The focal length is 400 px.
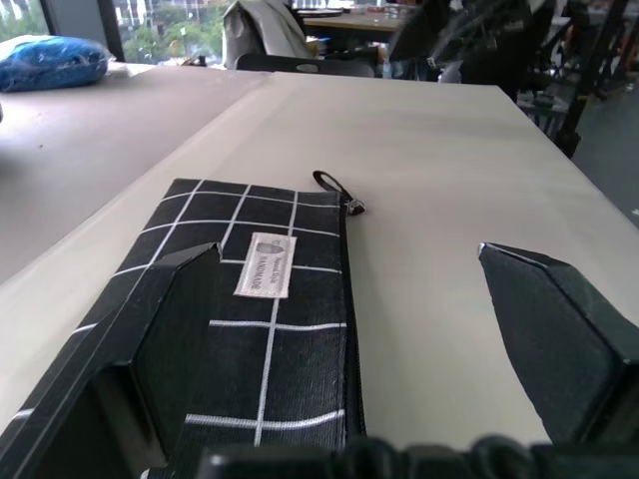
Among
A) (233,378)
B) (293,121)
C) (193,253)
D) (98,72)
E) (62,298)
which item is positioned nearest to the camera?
(193,253)

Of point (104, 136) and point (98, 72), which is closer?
point (104, 136)

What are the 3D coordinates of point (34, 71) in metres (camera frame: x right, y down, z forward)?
(-0.398, -0.234, 0.548)

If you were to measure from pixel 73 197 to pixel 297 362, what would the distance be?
24.6 cm

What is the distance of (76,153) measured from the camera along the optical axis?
37.9cm

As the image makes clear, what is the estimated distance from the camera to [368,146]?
415mm

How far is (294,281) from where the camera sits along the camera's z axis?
20.8 centimetres

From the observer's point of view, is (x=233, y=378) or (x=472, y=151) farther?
(x=472, y=151)

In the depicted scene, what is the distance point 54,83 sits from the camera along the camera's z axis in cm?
56.6

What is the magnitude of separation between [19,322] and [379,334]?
0.182 m

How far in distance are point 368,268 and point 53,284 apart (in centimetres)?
18.2

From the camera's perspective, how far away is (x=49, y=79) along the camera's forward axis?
560 mm

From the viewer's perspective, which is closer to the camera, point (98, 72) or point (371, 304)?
point (371, 304)

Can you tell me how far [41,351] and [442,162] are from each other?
13.68 inches

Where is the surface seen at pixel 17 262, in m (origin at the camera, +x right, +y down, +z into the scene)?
(-0.182, 0.015, 0.237)

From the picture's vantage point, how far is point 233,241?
0.232 metres

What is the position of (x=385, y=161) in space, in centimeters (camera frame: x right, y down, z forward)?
(6.3, -7.4, 38.0)

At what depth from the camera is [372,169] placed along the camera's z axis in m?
0.362

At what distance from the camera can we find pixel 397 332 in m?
0.201

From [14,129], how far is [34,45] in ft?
0.692

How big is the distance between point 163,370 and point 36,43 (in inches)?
26.95

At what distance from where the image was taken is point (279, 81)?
0.665 meters

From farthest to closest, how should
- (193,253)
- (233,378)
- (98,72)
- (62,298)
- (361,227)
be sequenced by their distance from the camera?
(98,72) > (361,227) > (62,298) > (233,378) > (193,253)
